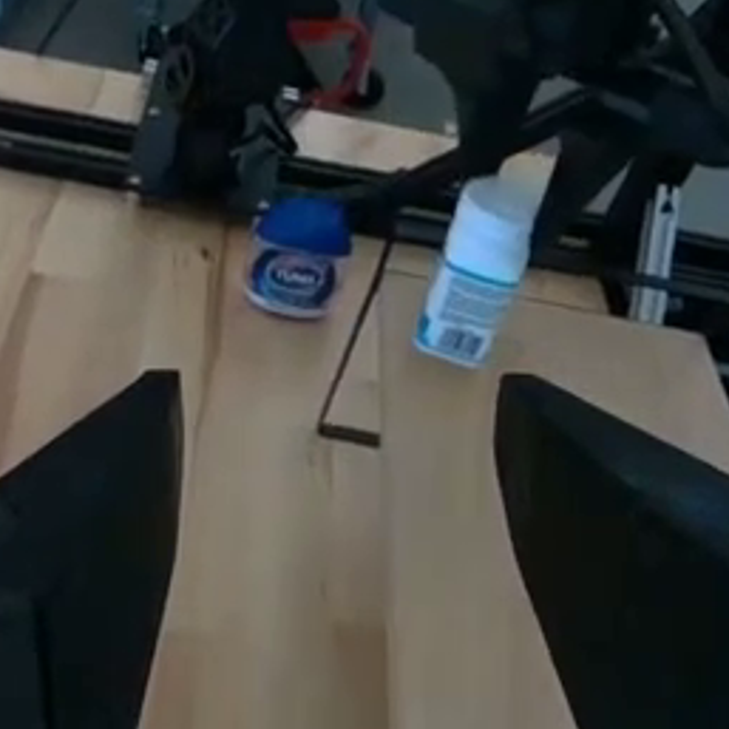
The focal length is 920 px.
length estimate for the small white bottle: 9.4 centimeters
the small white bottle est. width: 3.7 centimeters
